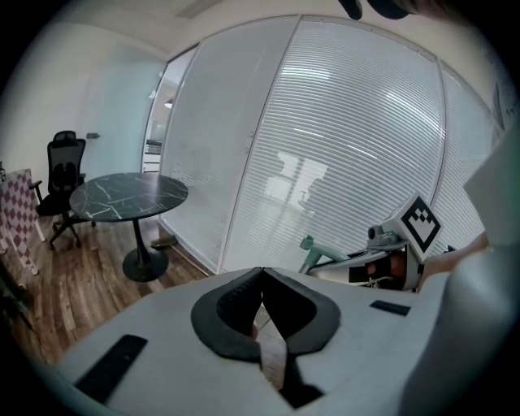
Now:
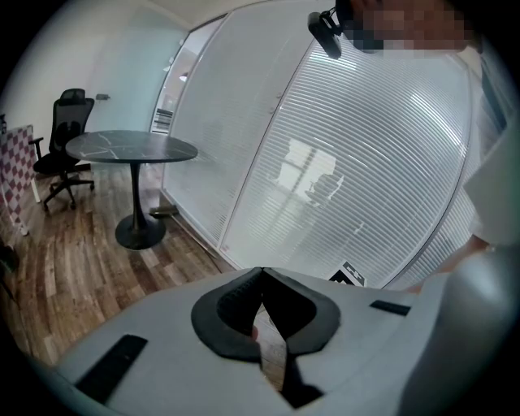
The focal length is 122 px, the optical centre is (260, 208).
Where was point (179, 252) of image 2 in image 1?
[183, 280]
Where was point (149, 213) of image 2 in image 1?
[151, 245]
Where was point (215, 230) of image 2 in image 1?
[213, 255]
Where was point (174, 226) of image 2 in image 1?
[175, 256]
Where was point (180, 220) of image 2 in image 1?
[180, 250]
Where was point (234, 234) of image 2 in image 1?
[230, 259]
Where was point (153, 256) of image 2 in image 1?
[161, 286]
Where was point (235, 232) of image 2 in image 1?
[231, 258]
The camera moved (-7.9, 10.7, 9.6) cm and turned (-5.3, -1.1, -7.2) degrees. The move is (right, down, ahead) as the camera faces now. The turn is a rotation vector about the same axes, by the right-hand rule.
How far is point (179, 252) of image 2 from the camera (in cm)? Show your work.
In image 1: (183, 280)
Lens distortion: too large to triangulate
Depth ≈ 82.0 cm
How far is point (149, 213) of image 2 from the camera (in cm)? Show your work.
In image 1: (151, 245)
Lens distortion: too large to triangulate
Depth ≈ 93.2 cm
